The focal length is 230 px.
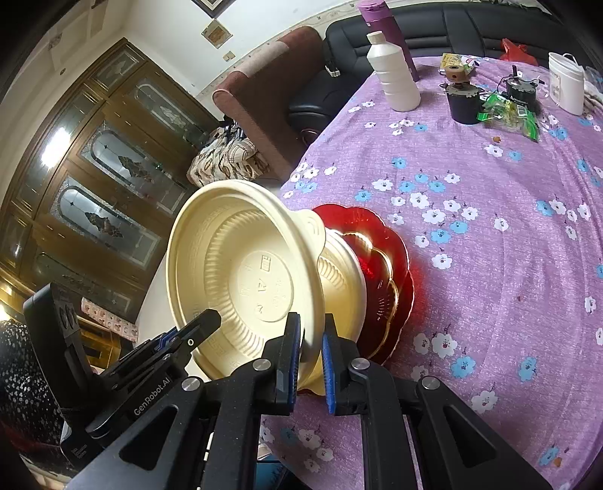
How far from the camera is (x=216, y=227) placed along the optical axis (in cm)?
17.0

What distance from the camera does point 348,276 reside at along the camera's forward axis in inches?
6.80

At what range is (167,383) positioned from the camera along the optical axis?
103 mm

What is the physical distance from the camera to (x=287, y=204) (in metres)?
0.37

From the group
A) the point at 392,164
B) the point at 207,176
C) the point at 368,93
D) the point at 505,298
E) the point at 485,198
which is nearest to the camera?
the point at 505,298

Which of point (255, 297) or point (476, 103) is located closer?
point (255, 297)

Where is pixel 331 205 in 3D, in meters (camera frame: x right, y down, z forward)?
(0.027, -0.061, 0.256)

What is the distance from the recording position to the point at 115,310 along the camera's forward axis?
2.18 meters

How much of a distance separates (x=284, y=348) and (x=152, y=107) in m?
3.35

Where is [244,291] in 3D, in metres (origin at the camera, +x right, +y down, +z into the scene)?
(-0.052, 0.026, 0.184)

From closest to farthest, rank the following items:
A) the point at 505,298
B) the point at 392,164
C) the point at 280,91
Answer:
the point at 505,298
the point at 392,164
the point at 280,91

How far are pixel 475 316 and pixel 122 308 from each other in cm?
337.2

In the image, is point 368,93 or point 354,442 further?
point 368,93

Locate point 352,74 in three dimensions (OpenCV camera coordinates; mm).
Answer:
(286, -1187, 1121)

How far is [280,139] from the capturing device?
1294 millimetres

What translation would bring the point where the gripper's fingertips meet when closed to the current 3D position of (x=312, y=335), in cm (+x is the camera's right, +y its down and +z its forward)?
(0.1, -0.1, -2.5)

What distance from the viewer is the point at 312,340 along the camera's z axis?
10.4 cm

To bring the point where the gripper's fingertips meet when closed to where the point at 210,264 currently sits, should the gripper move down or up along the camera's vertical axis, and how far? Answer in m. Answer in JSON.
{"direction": "up", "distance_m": 0.032}

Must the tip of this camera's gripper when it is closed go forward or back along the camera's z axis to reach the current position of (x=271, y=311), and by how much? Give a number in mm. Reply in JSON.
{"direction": "forward", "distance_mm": 41}

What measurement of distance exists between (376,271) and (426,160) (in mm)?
185

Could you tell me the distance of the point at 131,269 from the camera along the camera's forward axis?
7.610 feet

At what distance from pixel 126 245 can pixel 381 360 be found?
305.3 centimetres

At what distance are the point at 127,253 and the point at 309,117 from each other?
257.8 centimetres

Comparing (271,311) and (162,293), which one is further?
(162,293)

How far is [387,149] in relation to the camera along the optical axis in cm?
31.5

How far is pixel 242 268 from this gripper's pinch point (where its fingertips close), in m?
0.08

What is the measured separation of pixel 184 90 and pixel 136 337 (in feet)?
10.86
